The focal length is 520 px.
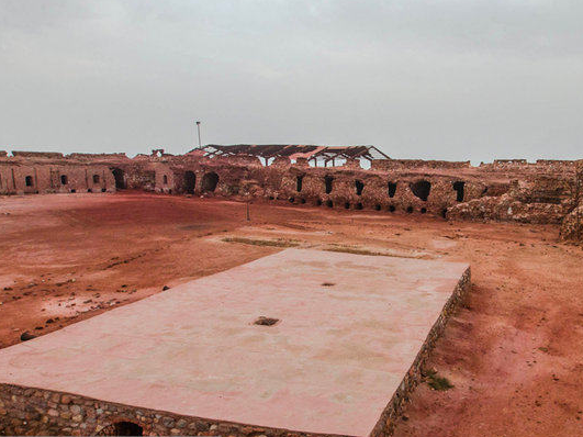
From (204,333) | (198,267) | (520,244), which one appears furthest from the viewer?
(520,244)

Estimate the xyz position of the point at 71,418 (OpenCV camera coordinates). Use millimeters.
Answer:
(-2794, 2631, 7183)

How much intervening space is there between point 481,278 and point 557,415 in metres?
8.10

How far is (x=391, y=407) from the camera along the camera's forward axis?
660cm

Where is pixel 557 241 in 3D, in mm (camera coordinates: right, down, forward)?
(11918, 949, 21804)

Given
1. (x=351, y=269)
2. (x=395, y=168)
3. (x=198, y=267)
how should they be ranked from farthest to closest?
(x=395, y=168) > (x=198, y=267) > (x=351, y=269)

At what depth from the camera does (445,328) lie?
10543 millimetres

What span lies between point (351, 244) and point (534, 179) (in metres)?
12.6

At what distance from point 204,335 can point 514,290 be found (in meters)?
9.04

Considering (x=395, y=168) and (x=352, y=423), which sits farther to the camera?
(x=395, y=168)

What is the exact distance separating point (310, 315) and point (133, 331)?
3.07 m

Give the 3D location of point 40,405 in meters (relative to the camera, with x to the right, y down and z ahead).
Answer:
(-3.25, 2.50, 7.39)

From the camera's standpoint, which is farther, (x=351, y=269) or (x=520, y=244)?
(x=520, y=244)

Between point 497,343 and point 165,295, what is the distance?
714 cm

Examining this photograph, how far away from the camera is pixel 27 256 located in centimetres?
2093

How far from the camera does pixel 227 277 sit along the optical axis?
43.2ft

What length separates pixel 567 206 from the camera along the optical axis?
81.3 ft

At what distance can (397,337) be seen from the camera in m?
8.68

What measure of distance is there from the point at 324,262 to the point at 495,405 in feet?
24.3

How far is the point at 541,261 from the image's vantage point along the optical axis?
676 inches

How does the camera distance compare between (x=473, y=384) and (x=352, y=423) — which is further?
(x=473, y=384)

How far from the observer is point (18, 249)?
875 inches

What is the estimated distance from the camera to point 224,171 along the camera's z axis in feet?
127
